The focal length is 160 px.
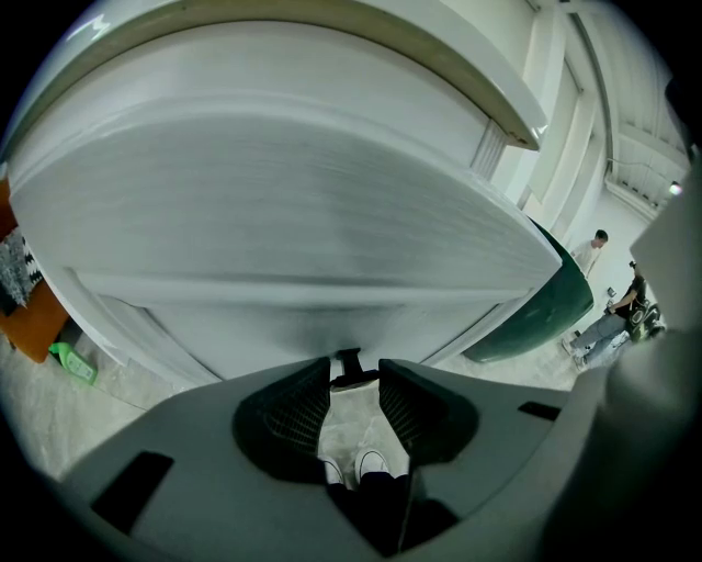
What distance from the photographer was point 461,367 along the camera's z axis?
2.332ft

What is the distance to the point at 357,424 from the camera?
1.391 feet

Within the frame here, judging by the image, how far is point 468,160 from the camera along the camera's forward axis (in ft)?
0.485

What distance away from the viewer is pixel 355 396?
1.605 feet

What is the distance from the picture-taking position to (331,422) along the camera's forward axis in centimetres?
41.5

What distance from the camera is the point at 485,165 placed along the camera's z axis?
0.151 metres

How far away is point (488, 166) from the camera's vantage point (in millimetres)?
153

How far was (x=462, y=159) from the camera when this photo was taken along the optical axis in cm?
14.6

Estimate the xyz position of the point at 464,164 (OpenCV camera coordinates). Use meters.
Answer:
(0.131, -0.135, 0.149)

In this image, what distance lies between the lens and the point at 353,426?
1.369 ft
